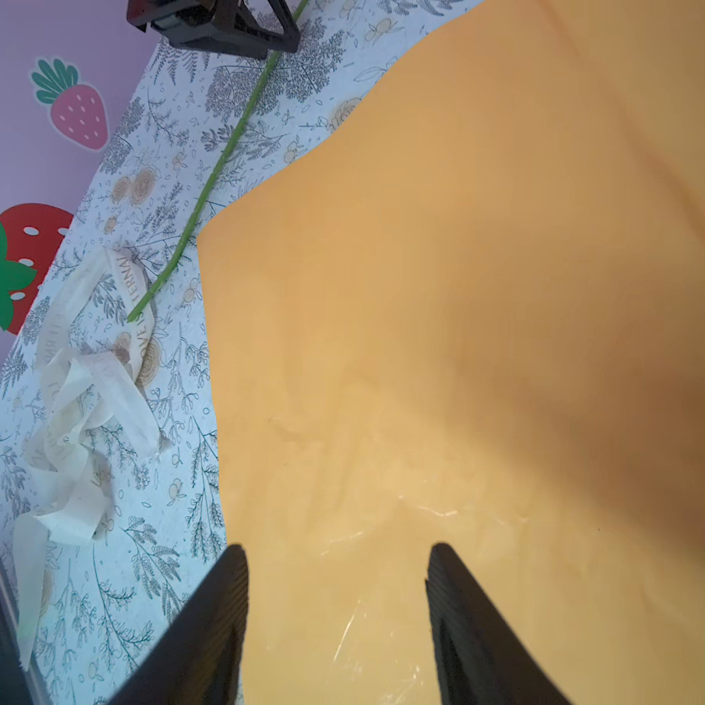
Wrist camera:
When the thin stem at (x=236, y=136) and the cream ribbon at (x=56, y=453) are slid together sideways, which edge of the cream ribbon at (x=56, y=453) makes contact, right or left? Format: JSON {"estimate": "right"}
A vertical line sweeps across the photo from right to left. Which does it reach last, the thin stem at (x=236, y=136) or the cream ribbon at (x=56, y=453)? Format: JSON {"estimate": "the cream ribbon"}
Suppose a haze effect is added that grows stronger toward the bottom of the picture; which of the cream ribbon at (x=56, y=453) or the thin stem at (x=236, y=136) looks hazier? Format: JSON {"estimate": "the cream ribbon"}
